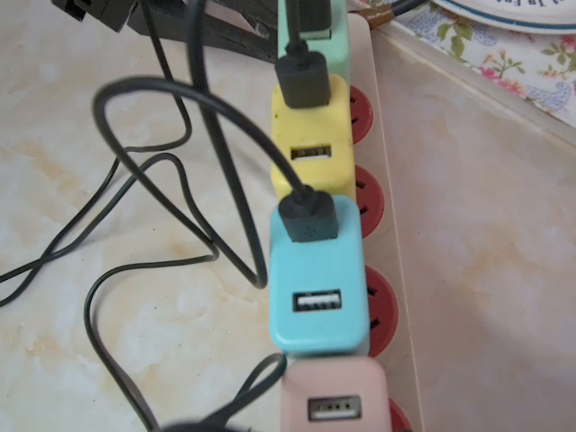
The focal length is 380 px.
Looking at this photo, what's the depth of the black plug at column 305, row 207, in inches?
3.7 inches, roughly.
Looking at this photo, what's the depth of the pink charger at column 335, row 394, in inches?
3.4 inches, roughly.
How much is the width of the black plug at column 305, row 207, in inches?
0.5 inches wide.
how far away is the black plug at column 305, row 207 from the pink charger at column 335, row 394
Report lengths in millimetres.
I'd say 42 millimetres.
